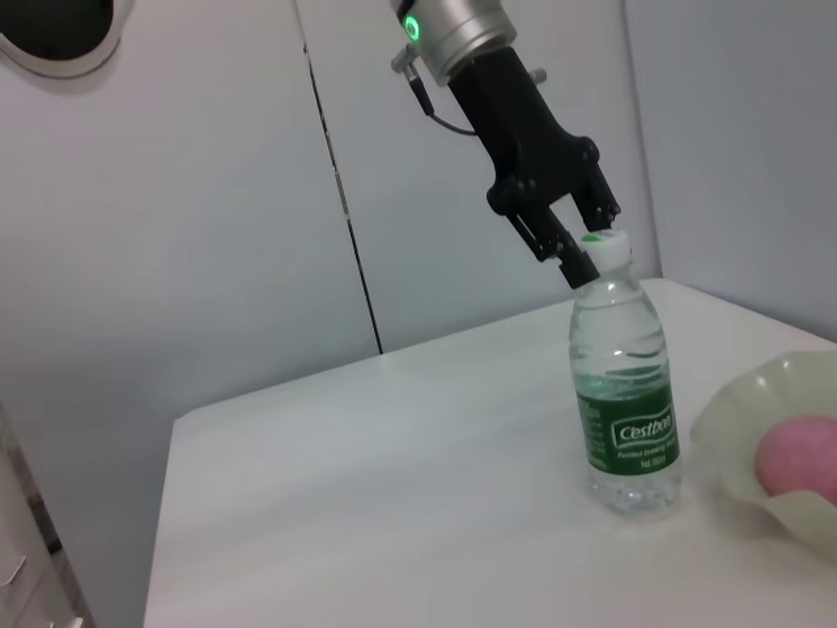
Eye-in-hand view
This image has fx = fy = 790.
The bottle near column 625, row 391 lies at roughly 481 millimetres from the camera.
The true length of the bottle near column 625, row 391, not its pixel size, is 182 millimetres.
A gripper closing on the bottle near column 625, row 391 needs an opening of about 59 millimetres.
